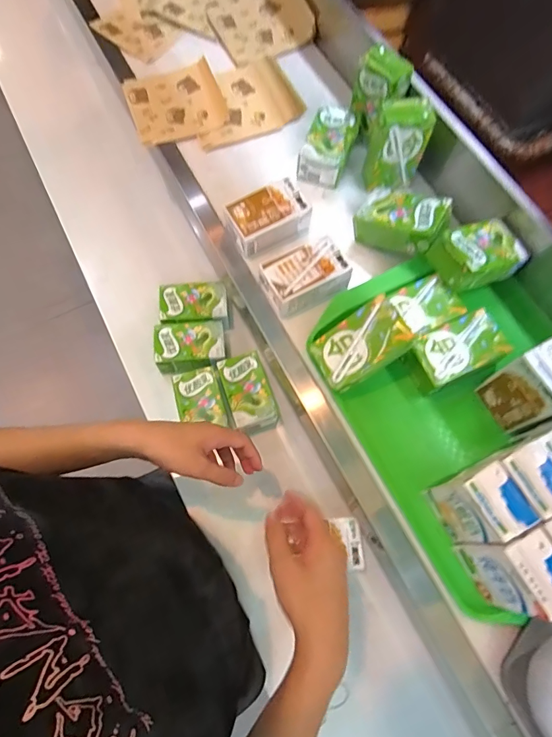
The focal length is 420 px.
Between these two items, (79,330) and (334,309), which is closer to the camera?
(334,309)

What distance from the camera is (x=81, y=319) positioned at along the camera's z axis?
1.61 meters

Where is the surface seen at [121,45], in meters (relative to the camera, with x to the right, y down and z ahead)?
(-0.282, -0.576, 0.791)

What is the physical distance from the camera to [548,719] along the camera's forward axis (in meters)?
0.38

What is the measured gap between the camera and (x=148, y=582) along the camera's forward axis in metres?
0.30

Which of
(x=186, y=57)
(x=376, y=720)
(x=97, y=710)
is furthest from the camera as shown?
(x=186, y=57)

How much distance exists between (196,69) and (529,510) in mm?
812

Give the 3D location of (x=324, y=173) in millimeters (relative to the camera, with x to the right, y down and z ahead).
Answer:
(69, -286, 661)

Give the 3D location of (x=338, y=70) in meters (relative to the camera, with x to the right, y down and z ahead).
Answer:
(0.112, -0.549, 0.841)

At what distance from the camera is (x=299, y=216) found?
0.60 m

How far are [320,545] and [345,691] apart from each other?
28.0 centimetres

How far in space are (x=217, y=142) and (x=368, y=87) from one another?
0.23 metres

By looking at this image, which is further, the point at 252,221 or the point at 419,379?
the point at 252,221

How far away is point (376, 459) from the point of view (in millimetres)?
546

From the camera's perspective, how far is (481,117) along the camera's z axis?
1.74 metres

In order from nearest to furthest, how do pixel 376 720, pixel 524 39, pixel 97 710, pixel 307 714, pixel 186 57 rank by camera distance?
pixel 97 710, pixel 307 714, pixel 376 720, pixel 186 57, pixel 524 39

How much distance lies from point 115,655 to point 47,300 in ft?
5.36

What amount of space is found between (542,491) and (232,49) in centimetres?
83.3

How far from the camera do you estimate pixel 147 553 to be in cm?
31.8

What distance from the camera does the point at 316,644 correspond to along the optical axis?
13.00 inches

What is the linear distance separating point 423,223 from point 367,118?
0.716ft

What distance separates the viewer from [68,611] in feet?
0.77

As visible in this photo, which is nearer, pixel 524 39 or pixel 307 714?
pixel 307 714
